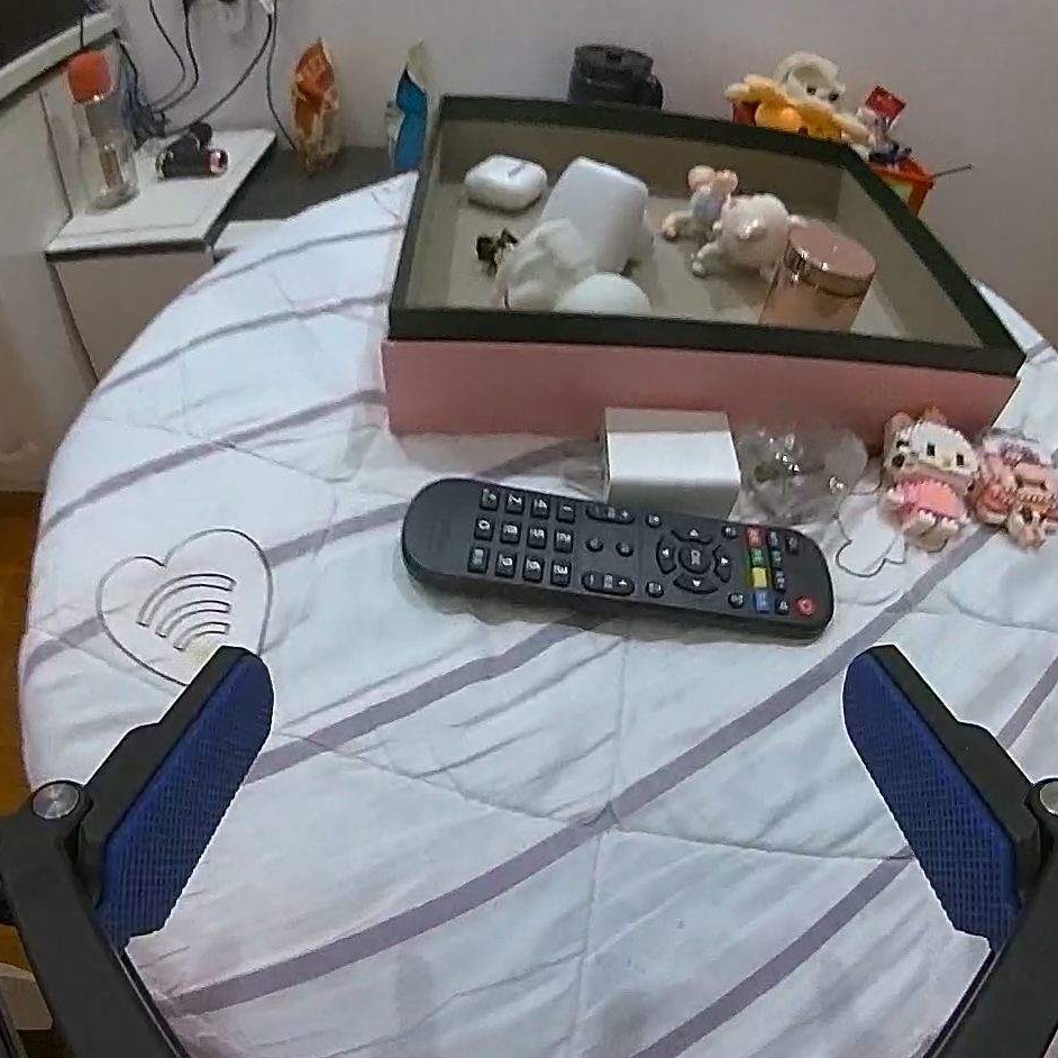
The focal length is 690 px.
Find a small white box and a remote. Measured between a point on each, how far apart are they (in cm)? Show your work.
Small white box: at (671, 461), depth ≈ 24.9 cm
Remote: at (477, 537), depth ≈ 22.3 cm
Offset across the image ≈ 7.2 cm
Depth offset = 24.9 − 22.3 = 2.6 cm
Total distance = √(offset across the image² + depth offset²) = √(7.2² + 2.6²) = 7.7 cm
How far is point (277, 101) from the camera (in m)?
1.07
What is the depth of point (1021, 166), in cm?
117.8
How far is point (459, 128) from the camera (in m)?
0.40
